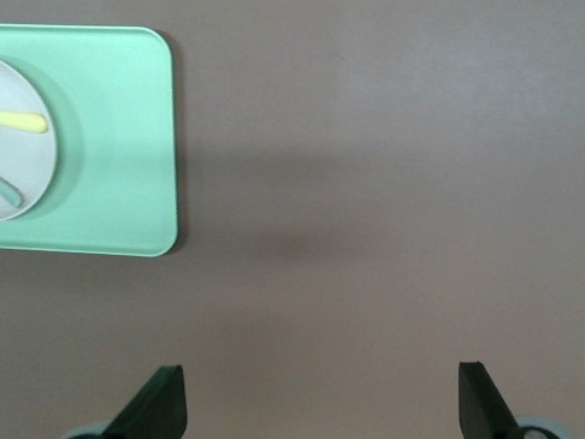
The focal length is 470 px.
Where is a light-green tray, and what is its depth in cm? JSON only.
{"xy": [102, 82], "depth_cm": 53.5}
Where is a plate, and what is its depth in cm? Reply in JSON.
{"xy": [19, 156], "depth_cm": 55.5}
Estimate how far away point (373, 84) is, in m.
0.517
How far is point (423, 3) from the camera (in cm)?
49.8
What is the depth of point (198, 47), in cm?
52.3
